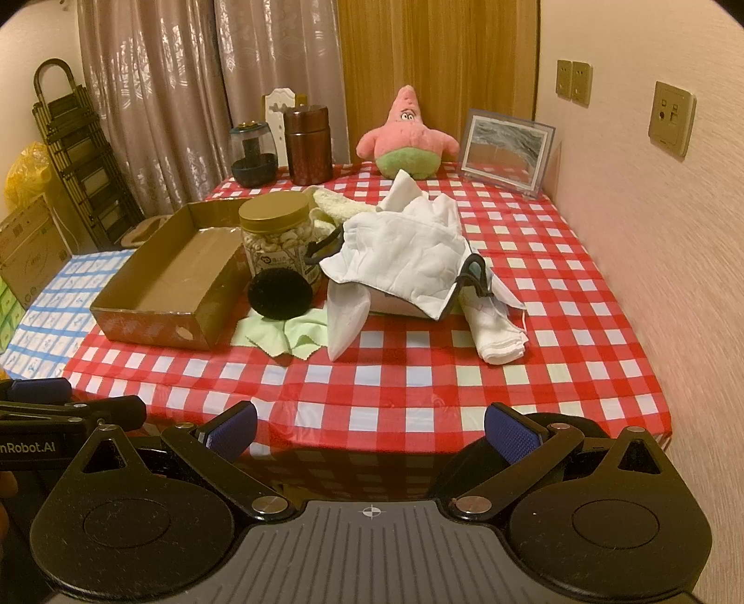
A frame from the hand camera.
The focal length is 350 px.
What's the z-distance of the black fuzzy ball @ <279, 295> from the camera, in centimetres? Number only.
42.7
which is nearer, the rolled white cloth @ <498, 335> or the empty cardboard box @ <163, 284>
rolled white cloth
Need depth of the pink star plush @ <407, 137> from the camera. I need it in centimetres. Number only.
69.9
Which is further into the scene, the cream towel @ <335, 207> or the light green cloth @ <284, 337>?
cream towel
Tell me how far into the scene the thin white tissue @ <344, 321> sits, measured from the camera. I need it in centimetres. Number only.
37.6
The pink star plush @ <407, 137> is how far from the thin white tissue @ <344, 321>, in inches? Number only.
21.0
